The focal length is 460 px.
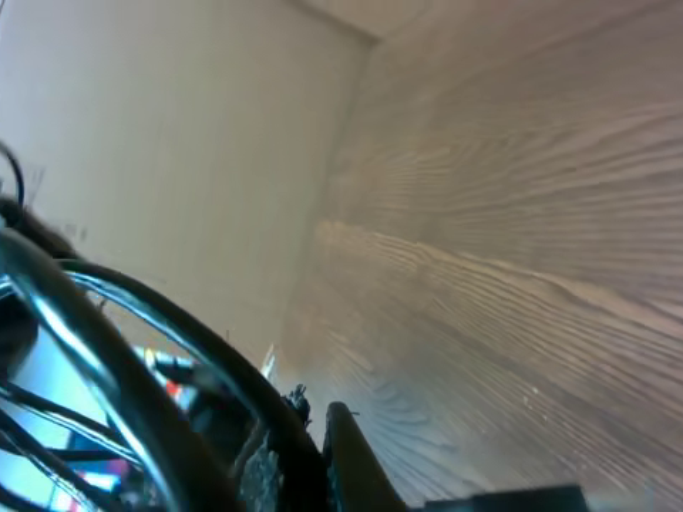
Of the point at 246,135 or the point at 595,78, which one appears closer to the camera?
the point at 595,78

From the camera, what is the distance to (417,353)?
48.6 cm

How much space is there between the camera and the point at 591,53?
1.256ft

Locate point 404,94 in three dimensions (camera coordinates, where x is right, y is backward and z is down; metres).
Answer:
(0.097, -0.719, -0.250)

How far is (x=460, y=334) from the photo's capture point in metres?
0.431

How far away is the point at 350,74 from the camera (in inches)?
39.31

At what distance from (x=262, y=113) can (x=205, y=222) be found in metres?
0.257

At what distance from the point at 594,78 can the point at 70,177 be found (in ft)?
2.844

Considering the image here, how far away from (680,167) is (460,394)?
0.237m

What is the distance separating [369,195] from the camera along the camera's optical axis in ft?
2.389

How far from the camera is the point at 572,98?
386 millimetres

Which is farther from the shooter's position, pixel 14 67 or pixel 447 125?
pixel 14 67

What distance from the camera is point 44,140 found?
32.96 inches

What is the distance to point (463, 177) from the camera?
50.1cm

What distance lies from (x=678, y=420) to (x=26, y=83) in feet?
3.372

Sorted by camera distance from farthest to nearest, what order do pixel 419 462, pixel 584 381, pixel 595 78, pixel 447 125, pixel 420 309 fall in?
pixel 447 125, pixel 420 309, pixel 419 462, pixel 595 78, pixel 584 381

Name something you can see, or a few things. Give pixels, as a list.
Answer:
- cables (87, 330)

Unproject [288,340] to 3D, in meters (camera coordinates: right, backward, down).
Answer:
(-0.105, -0.898, 0.165)
